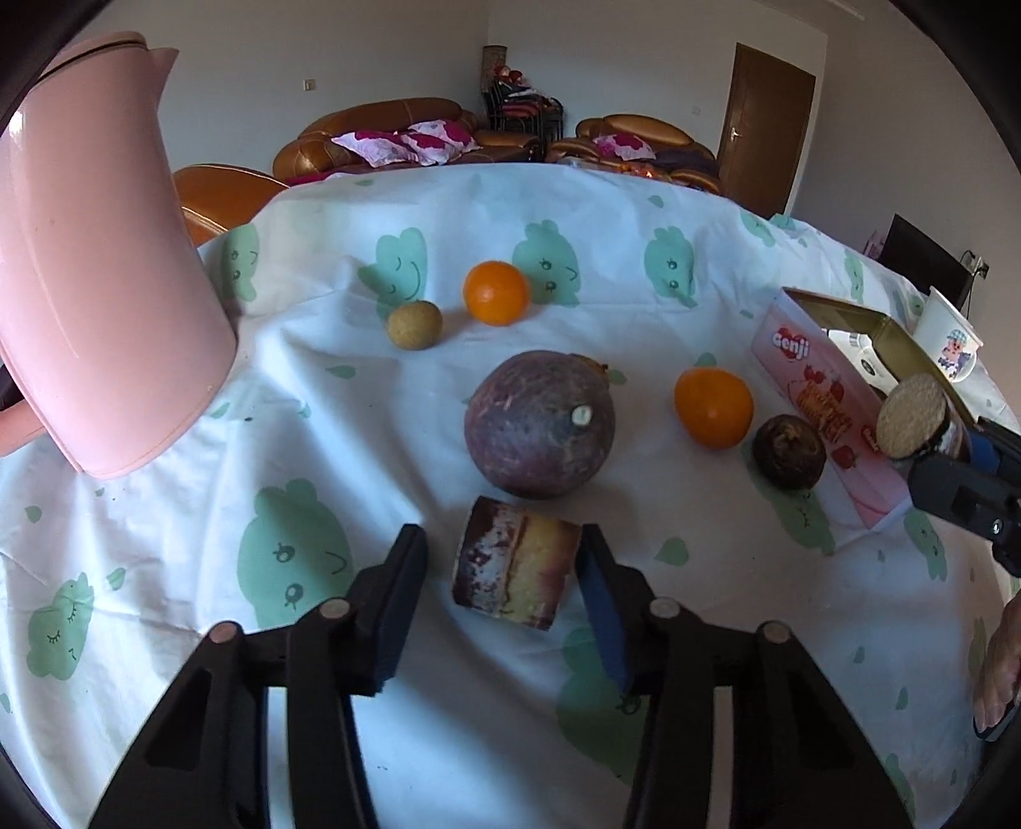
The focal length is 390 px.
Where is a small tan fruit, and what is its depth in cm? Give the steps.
Location: (413, 326)
Edge pixels: (385, 325), (443, 325)
Size in pixels = 443 - 385 = 58 px
Physical size ≈ 2.8 cm
Depth = focal length * physical size / size in pixels = 390 * 2.8 / 58 = 18.8 cm
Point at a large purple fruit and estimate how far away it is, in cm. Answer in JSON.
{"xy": [540, 425], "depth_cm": 11.0}
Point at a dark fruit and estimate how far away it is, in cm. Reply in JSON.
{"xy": [789, 451], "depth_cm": 13.7}
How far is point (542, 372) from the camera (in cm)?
11.7
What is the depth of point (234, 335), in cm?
20.2
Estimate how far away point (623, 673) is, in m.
0.07
